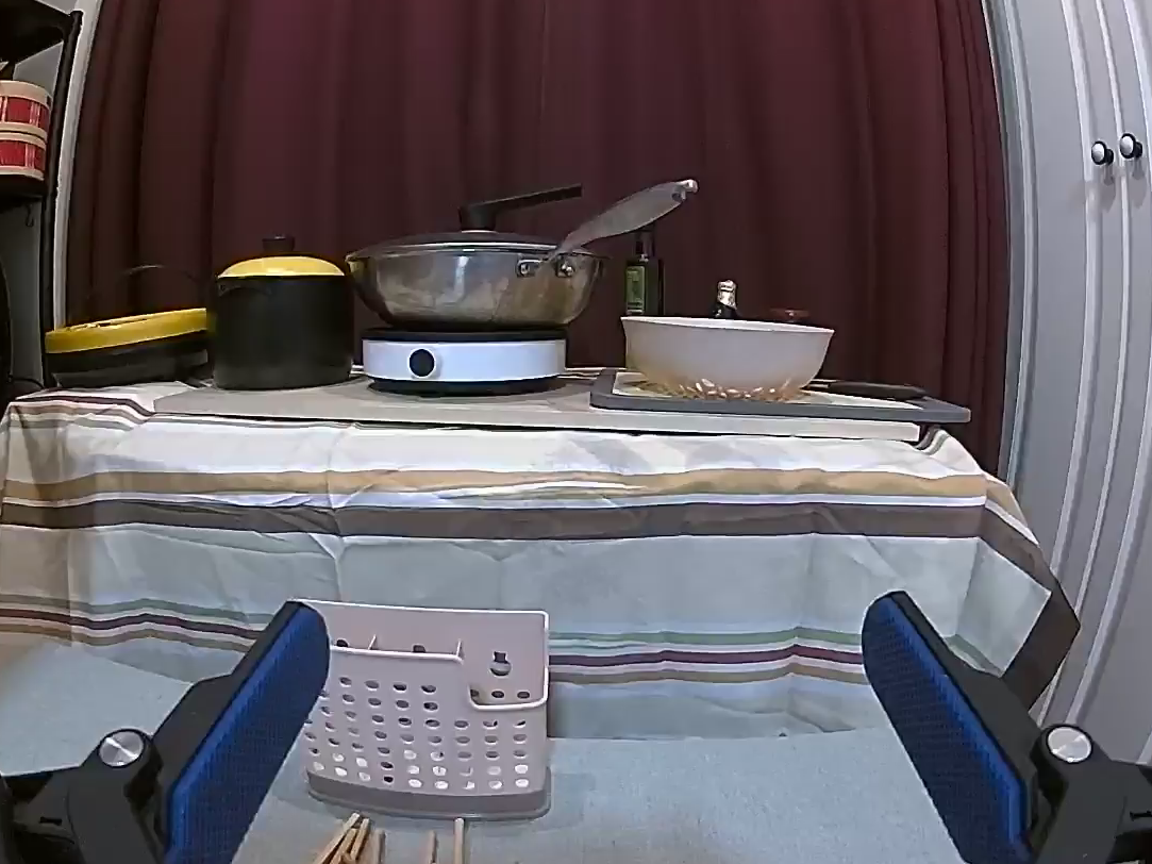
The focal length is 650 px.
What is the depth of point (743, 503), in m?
0.57
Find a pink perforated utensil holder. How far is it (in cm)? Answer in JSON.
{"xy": [432, 712], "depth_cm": 38.9}
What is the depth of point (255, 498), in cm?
59.5
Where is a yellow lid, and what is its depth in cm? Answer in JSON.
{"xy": [113, 333], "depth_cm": 70.5}
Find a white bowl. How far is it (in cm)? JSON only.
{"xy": [693, 356], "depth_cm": 64.3}
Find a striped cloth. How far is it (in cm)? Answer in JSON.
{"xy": [704, 578], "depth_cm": 58.1}
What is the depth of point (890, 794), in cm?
41.4
